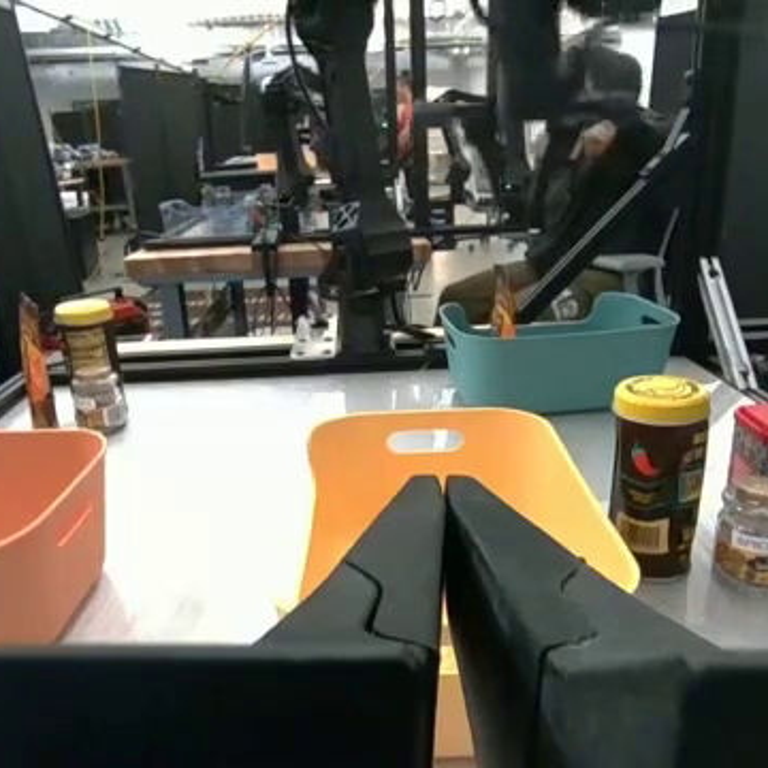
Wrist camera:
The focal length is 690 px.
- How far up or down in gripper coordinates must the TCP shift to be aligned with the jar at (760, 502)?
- Go 0.123 m down.
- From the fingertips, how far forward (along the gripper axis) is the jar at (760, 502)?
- 0.223 m ahead.
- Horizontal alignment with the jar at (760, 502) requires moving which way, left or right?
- From what I can see, right.
